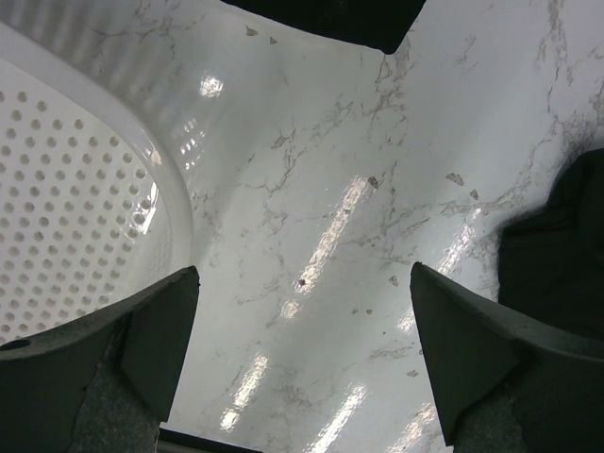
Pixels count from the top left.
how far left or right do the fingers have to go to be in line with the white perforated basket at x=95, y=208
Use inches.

Maybe 5.4 in left.

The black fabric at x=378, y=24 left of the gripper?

No.

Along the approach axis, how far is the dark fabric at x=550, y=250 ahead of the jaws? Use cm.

About 8.3 cm along the axis.

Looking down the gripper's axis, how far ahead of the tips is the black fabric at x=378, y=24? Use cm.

10.4 cm in the pointing direction.

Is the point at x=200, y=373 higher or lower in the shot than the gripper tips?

The point at x=200, y=373 is lower in the shot.

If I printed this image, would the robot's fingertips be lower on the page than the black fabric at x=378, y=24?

Yes.

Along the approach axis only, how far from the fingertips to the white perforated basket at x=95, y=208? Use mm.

The white perforated basket at x=95, y=208 is 85 mm ahead.

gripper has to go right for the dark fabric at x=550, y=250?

Yes.

